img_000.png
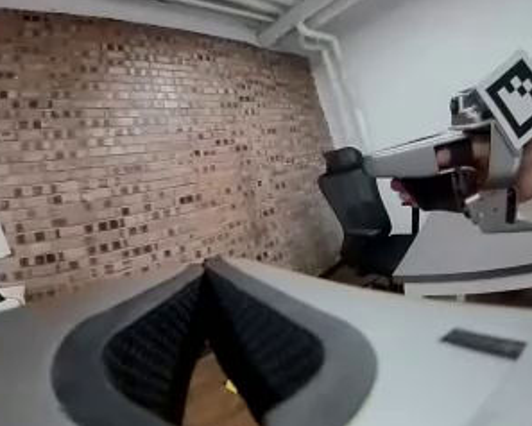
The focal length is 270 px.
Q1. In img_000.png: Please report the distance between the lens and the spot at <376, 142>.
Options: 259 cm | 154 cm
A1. 259 cm

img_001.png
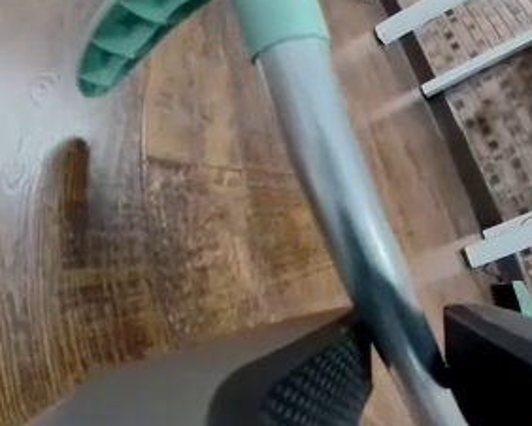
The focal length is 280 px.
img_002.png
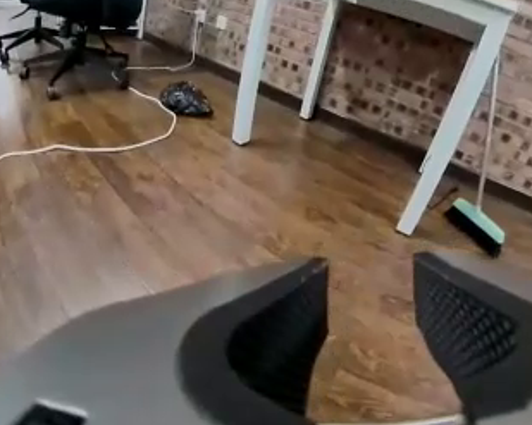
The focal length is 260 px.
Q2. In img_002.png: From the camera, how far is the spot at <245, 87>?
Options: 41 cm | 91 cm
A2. 91 cm

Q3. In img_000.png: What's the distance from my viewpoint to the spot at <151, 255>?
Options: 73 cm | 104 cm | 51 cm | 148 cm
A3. 148 cm

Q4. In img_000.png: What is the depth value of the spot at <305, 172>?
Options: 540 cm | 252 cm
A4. 252 cm

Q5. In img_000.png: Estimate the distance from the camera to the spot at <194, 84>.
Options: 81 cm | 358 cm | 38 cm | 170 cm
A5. 170 cm

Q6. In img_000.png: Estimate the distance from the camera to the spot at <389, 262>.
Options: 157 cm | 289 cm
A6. 157 cm

